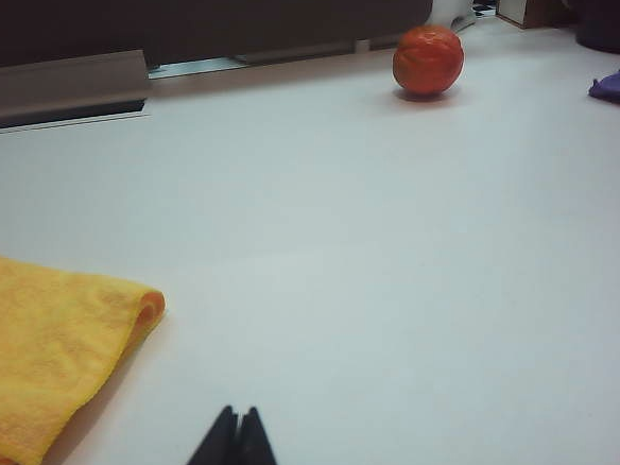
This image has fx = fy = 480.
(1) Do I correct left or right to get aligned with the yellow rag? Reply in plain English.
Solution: The yellow rag? left.
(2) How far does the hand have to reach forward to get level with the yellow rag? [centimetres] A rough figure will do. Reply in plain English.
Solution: 15cm more.
